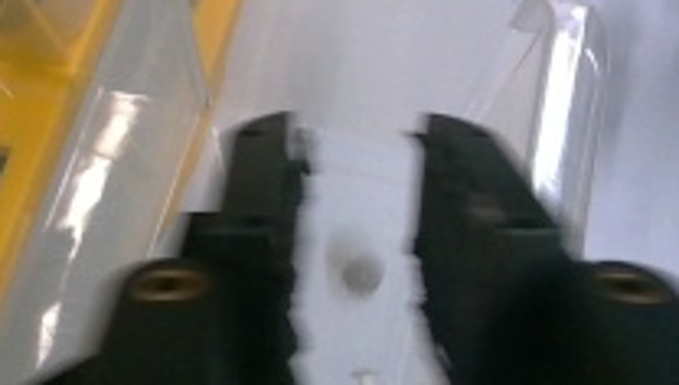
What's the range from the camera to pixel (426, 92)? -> About 0.15 m
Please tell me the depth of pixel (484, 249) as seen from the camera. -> About 0.08 m
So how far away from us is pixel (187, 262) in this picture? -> About 0.08 m
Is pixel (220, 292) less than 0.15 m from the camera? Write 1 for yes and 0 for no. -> 1
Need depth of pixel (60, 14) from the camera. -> About 0.16 m
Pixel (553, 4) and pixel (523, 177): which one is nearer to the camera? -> Pixel (523, 177)
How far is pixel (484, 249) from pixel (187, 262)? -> About 0.03 m
